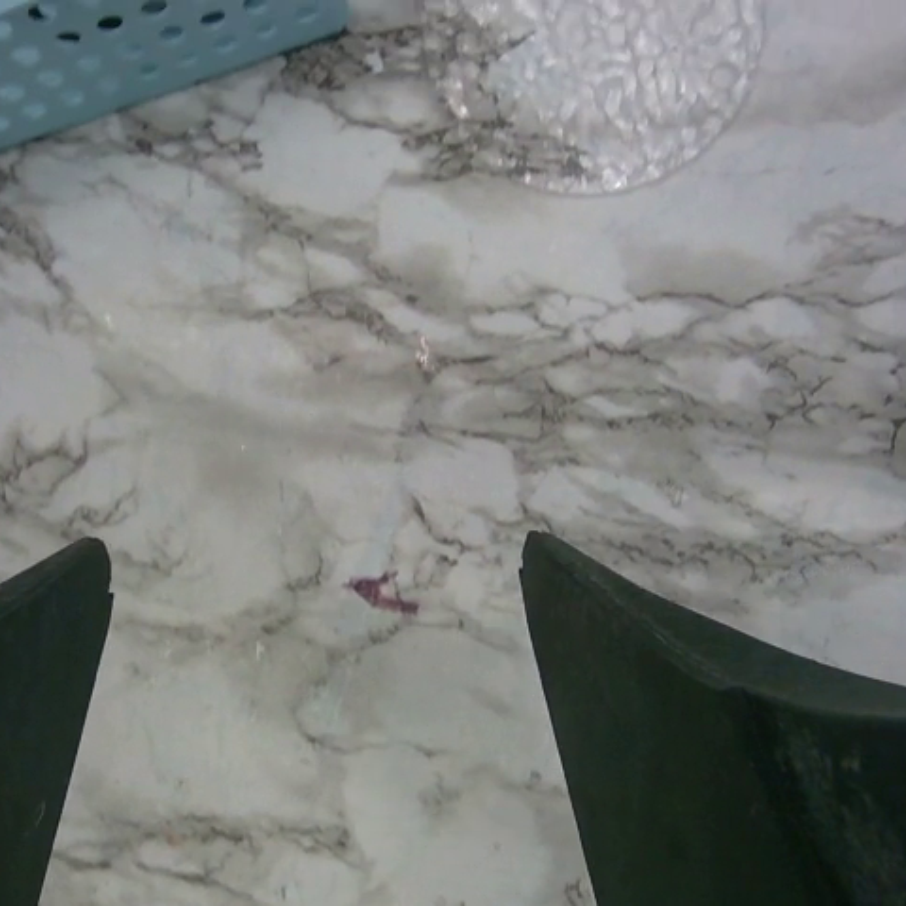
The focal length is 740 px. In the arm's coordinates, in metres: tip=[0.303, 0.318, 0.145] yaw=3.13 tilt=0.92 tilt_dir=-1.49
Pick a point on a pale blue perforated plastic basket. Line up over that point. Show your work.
Pale blue perforated plastic basket: at (0, 74)
Where the gripper would land: (371, 526)
Error right in the image ≈ -0.114 m
Error up in the image ≈ 0.149 m
Image right, in the arm's axes = (cos(yaw), sin(yaw)) = (cos(3.13), sin(3.13)) = (-1.000, 0.012)
Image up, in the arm's axes = (-sin(yaw), cos(yaw)) = (-0.012, -1.000)
Move = error right × image right + error up × image up = -0.114 × (-1.000, 0.012) + 0.149 × (-0.012, -1.000) = (0.112, -0.150) m
Goal = tip + move = (0.303, 0.318) + (0.112, -0.150) = (0.415, 0.168) m
Distance to move = √(0.112² + (-0.150)²) = 0.187 m
Lined up already (within 0.02 m)? 0.187 ≥ 0.02, so no
